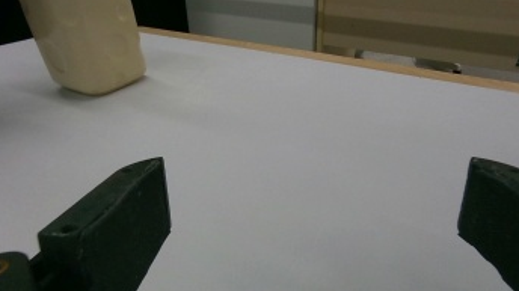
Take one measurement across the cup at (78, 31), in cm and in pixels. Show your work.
Physical size ≈ 10.0 cm
Edges: (36, 42), (134, 17)
Size in the image = √((134 - 36)² + (42 - 17)²) = 101 px
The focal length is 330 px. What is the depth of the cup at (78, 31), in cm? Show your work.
Distance from the camera = focal length · physical size / size in the image = 330 · 10.0 / 101 = 32.7 cm
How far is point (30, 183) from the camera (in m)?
0.229
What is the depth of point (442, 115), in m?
0.309
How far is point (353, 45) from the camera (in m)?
1.487
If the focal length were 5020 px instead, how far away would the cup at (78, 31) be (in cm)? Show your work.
Distance from the camera = focal length · physical size / size in the image = 5020 · 10.0 / 101 = 497.0 cm
